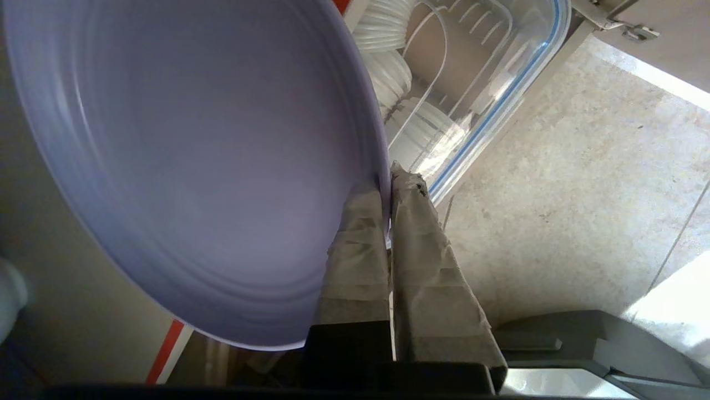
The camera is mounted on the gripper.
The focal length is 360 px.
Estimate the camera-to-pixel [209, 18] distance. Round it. Depth: 0.14 m.
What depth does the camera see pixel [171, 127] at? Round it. Looks like 0.18 m.
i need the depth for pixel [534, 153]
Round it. Approximately 0.57 m.
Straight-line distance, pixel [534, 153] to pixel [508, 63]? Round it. It's about 0.33 m.
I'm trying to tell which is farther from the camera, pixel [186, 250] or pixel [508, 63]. Pixel [508, 63] sits farther back.
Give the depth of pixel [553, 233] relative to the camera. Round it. Pixel [553, 233] sits about 0.59 m away.
